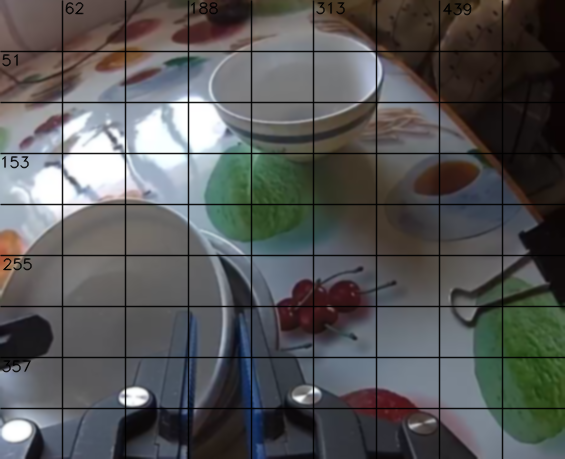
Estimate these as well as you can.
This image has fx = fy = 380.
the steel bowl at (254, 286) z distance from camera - 15.2 centimeters
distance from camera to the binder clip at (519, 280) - 18.3 centimeters
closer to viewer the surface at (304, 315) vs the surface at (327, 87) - the surface at (304, 315)
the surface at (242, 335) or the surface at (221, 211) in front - the surface at (242, 335)
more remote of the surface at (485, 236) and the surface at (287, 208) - the surface at (287, 208)
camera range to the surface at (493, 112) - 56.1 centimeters
